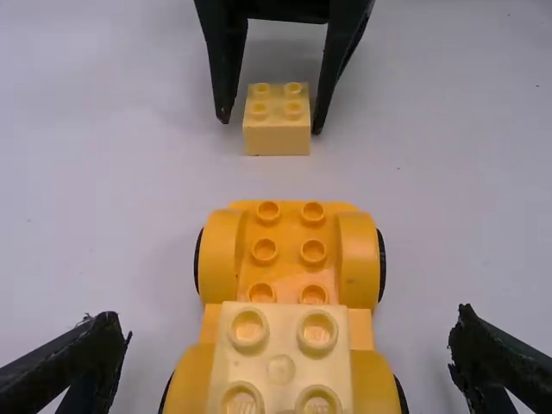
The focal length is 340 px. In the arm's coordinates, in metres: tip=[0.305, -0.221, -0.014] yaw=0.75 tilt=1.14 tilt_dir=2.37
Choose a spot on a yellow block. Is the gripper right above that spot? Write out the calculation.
Yellow block: pixel (277, 118)
Where the gripper would land: (285, 332)
Offset right in the image ~ -0.003 m
Offset up in the image ~ 0.101 m
Image right, in the arm's axes = (cos(yaw), sin(yaw)) = (cos(0.75), sin(0.75)) = (0.732, 0.682)
Image up, in the arm's axes = (-sin(yaw), cos(yaw)) = (-0.682, 0.732)
Move = offset right * image right + offset up * image up = -0.003 * (0.732, 0.682) + 0.101 * (-0.682, 0.732) = (-0.071, 0.072) m
Goal = tip + move = (0.305, -0.221) + (-0.071, 0.072) = (0.234, -0.149) m
Length of the move = sqrt((-0.071)**2 + 0.072**2) = 0.101 m
Lined up (within 0.02 m)? 0.101 >= 0.02, so no
